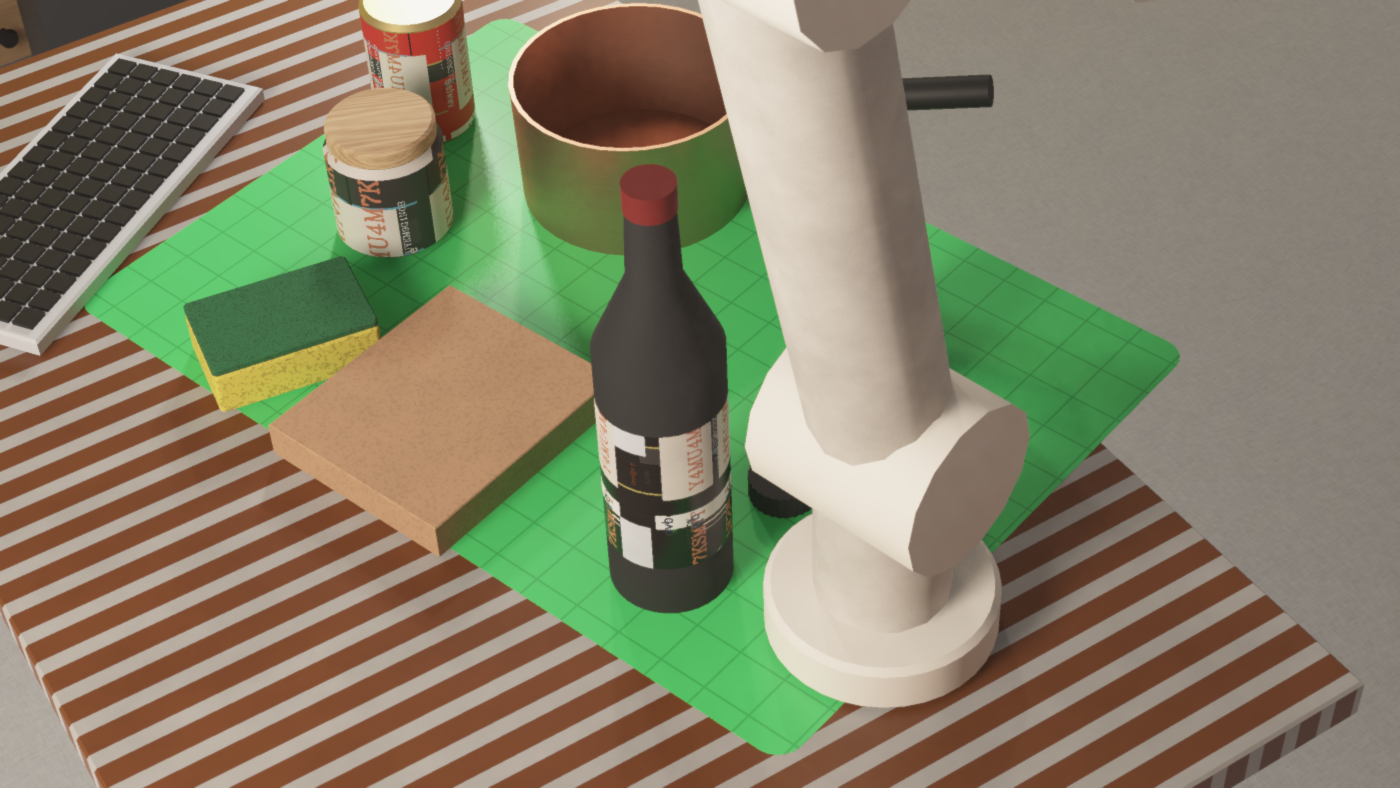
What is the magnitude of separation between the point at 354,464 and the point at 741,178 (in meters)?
0.364

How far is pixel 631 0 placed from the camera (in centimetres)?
336.8

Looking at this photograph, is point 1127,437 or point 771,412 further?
point 1127,437

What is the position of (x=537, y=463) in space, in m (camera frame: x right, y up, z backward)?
(-0.103, -0.044, -1.481)

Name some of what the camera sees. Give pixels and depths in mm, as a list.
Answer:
- can (422, 56): 1667 mm
- pot (643, 103): 1743 mm

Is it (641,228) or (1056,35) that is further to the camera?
(1056,35)

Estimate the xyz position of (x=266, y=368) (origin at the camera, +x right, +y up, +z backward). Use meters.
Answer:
(-0.282, 0.017, -1.524)

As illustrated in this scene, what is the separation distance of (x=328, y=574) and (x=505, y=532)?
11.1 cm

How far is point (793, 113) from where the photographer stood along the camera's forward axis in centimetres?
101.6

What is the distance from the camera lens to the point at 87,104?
175.1cm

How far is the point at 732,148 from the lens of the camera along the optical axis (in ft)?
5.290

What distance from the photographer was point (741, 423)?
1513 millimetres

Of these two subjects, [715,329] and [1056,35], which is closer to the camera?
[715,329]

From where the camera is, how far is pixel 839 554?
4.285 ft

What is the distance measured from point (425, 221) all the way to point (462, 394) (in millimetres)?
174

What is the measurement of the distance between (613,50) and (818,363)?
598mm

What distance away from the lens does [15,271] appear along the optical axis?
1.617 metres

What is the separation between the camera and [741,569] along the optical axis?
142.3cm
